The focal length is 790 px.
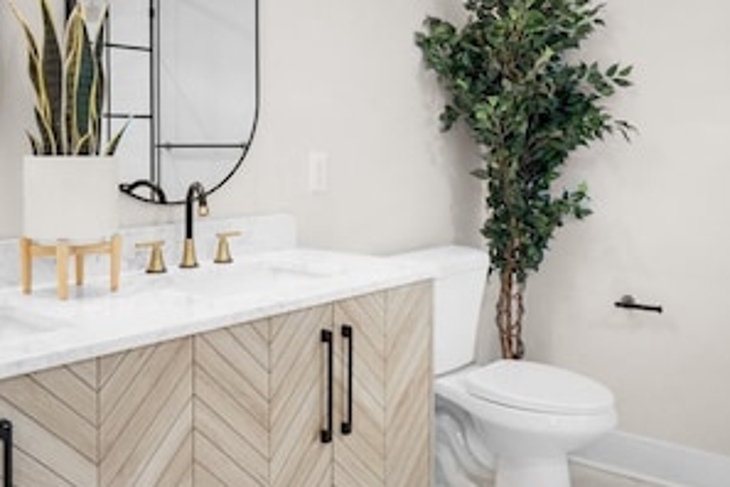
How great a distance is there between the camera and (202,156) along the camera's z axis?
2.09m

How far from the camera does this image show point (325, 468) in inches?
69.0

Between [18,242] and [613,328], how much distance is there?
2038 millimetres

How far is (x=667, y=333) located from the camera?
9.10 ft

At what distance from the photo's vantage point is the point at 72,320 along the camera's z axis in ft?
4.73

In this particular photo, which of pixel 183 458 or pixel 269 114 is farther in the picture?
pixel 269 114

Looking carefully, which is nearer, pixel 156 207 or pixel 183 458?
pixel 183 458

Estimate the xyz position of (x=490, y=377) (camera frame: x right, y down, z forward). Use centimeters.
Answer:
(39, 40, 248)

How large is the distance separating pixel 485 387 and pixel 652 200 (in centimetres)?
94

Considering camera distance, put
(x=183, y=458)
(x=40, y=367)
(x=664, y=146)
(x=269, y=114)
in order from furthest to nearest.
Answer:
(x=664, y=146) → (x=269, y=114) → (x=183, y=458) → (x=40, y=367)

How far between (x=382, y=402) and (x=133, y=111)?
0.91 m

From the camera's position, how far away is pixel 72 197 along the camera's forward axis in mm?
1588

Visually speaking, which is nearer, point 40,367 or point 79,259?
point 40,367

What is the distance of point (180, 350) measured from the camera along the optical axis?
1425mm

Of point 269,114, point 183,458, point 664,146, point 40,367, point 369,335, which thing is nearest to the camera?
point 40,367

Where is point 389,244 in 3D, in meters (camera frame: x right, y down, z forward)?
(0.09, 0.00, 2.73)

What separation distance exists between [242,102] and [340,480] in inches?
39.9

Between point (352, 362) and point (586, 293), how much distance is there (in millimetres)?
1449

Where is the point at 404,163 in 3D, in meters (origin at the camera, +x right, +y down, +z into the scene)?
(0.14, -0.29, 2.76)

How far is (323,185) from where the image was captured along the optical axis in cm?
246

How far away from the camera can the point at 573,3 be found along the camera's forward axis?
104 inches

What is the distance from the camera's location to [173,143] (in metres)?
2.02

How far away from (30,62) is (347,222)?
1165mm
